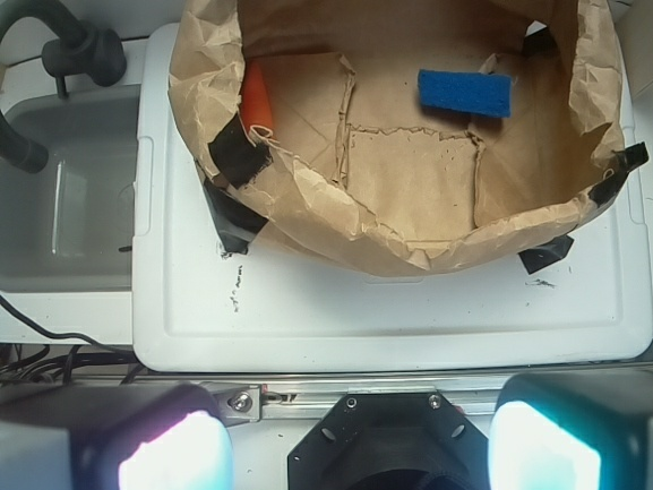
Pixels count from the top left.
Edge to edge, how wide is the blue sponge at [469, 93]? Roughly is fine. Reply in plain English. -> The blue sponge at [469, 93] is roughly 3 cm across.
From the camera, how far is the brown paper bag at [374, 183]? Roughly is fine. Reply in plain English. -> The camera sees the brown paper bag at [374, 183] at a depth of 29 cm.
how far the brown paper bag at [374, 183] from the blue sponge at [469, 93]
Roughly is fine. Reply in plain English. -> From the brown paper bag at [374, 183] to the blue sponge at [469, 93] it is 10 cm.
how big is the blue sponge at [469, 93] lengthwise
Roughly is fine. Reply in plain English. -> At its longest, the blue sponge at [469, 93] measures roughly 7 cm.
